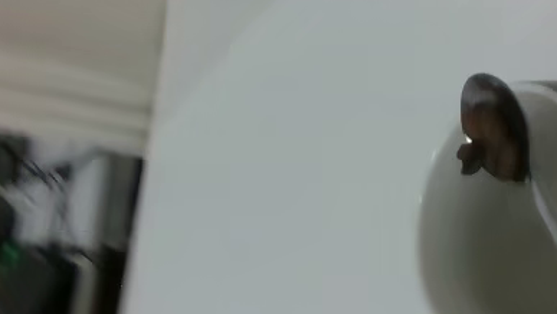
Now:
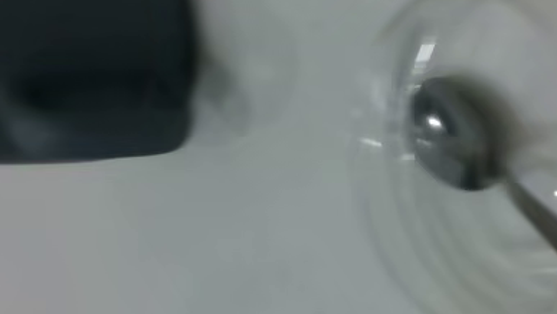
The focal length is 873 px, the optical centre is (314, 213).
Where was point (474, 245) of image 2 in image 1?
out of view
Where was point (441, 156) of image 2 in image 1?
out of view
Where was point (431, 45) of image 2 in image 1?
out of view
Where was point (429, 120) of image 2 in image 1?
out of view
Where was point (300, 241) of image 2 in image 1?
out of view
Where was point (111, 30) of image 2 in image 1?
out of view
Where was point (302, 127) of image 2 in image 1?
out of view
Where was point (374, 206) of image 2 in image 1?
out of view
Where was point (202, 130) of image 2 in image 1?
out of view
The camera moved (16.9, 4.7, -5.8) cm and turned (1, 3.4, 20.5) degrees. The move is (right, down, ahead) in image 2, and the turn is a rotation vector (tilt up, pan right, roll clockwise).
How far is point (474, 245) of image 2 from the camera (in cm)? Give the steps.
Same point in image 1: out of view, so can't triangulate
Depth by eye ~ 22.3 cm
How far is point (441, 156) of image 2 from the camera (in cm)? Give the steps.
Same point in image 1: out of view, so can't triangulate
Depth by eye ~ 21.4 cm
